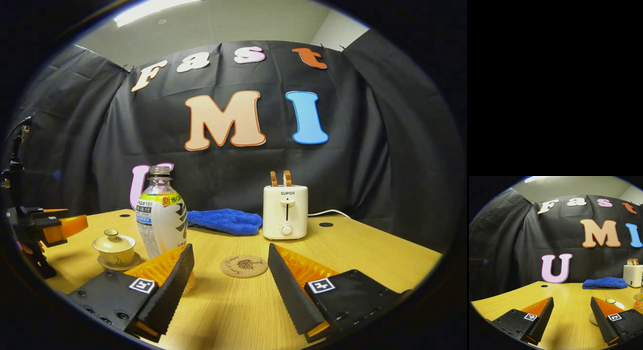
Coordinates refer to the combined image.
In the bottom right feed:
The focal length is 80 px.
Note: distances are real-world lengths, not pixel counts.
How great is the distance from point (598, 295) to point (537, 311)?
35.8cm

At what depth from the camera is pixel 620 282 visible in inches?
14.45

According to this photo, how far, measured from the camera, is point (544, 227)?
74.8 cm

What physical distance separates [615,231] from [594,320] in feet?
2.620

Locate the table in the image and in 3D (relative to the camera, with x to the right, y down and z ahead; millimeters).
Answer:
(567,296), at (54, 197, 360)

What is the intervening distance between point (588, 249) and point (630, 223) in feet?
1.996

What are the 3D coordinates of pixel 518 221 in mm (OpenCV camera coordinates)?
(-425, -478, 638)

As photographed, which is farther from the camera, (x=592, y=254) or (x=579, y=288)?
(x=592, y=254)

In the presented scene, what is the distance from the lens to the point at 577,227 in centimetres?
65.3

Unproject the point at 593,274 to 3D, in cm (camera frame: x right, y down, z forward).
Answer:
(33.0, 11.5, 61.5)

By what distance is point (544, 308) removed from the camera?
101mm

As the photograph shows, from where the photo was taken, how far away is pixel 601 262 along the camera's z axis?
587 mm

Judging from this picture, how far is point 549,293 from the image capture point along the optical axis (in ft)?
1.330

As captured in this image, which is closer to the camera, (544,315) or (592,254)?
(544,315)

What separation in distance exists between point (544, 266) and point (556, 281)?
0.631 ft

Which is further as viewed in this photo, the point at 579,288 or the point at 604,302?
the point at 579,288

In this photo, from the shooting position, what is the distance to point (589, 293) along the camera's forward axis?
1.231ft

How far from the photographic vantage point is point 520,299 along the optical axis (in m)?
0.304
